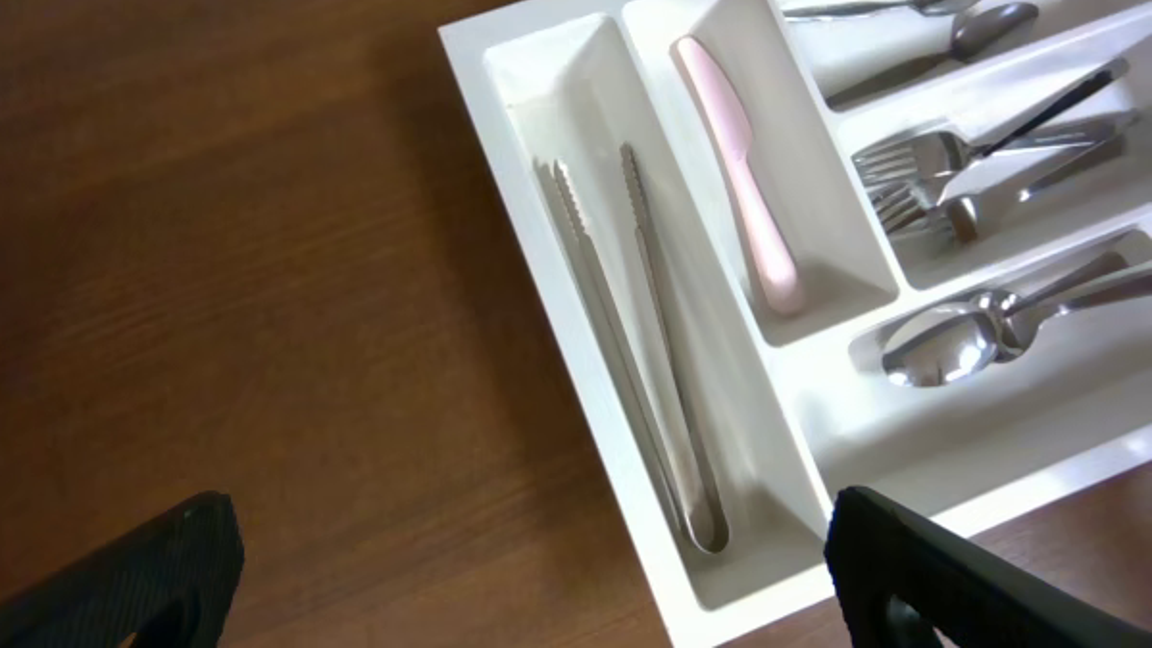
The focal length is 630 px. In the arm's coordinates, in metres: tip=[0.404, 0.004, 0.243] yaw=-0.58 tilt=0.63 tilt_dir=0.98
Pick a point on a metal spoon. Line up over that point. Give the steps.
Metal spoon: pixel (941, 348)
Where the gripper would land: (529, 442)
Gap right in the image ≈ 0.225 m
Gap up in the image ≈ 0.053 m
Image right, in the arm's axes = (cos(yaw), sin(yaw)) = (cos(-0.58), sin(-0.58)) = (0.836, -0.548)
Image up, in the arm's axes = (-sin(yaw), cos(yaw)) = (0.548, 0.836)
Move = gap right × image right + gap up × image up = 0.225 × (0.836, -0.548) + 0.053 × (0.548, 0.836) = (0.217, -0.079) m
New position = tip + move = (0.404, 0.004) + (0.217, -0.079) = (0.621, -0.075) m
Distance to move = √(0.217² + (-0.079)²) = 0.231 m
Already lined up (within 0.02 m)? 0.231 ≥ 0.02, so no
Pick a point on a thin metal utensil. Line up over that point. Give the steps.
Thin metal utensil: pixel (687, 475)
Where the gripper would land: (529, 442)
Gap right in the image ≈ 0.086 m
Gap up in the image ≈ -0.016 m
Image right, in the arm's axes = (cos(yaw), sin(yaw)) = (cos(-0.58), sin(-0.58)) = (0.836, -0.548)
Image up, in the arm's axes = (-sin(yaw), cos(yaw)) = (0.548, 0.836)
Move = gap right × image right + gap up × image up = 0.086 × (0.836, -0.548) + (-0.016) × (0.548, 0.836) = (0.063, -0.061) m
New position = tip + move = (0.404, 0.004) + (0.063, -0.061) = (0.467, -0.057) m
Distance to move = √(0.063² + (-0.061)²) = 0.088 m
Already lined up (within 0.02 m)? 0.088 ≥ 0.02, so no
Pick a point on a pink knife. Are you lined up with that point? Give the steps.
Pink knife: pixel (710, 83)
Where the gripper would land: (529, 442)
Gap right in the image ≈ 0.105 m
Gap up in the image ≈ 0.211 m
Image right, in the arm's axes = (cos(yaw), sin(yaw)) = (cos(-0.58), sin(-0.58)) = (0.836, -0.548)
Image up, in the arm's axes = (-sin(yaw), cos(yaw)) = (0.548, 0.836)
Move = gap right × image right + gap up × image up = 0.105 × (0.836, -0.548) + 0.211 × (0.548, 0.836) = (0.203, 0.119) m
New position = tip + move = (0.404, 0.004) + (0.203, 0.119) = (0.607, 0.123) m
Distance to move = √(0.203² + 0.119²) = 0.235 m
Lined up (within 0.02 m)? 0.235 ≥ 0.02, so no
